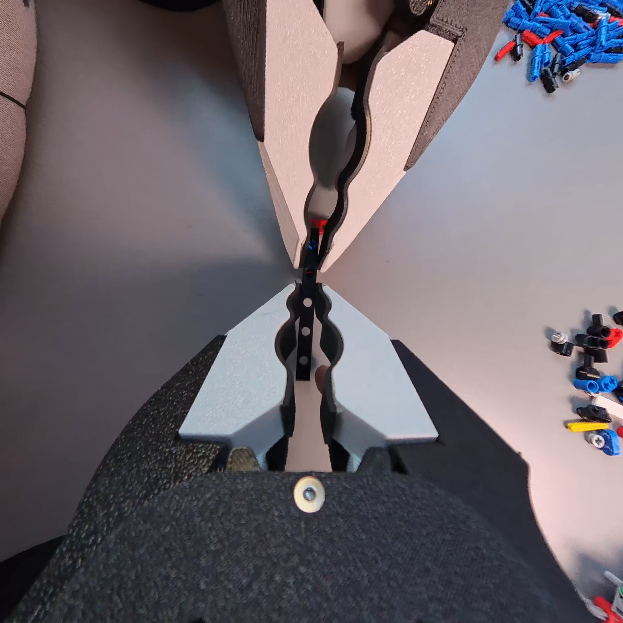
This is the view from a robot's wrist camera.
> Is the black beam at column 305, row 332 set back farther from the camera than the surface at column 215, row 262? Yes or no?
No.
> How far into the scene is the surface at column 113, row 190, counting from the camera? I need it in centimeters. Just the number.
16.8
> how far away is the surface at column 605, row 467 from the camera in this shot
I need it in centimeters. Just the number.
16.5
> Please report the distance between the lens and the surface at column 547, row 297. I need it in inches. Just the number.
6.8
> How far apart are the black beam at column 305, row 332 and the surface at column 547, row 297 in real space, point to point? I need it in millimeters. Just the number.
164
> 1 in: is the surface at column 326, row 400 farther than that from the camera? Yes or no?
Yes.
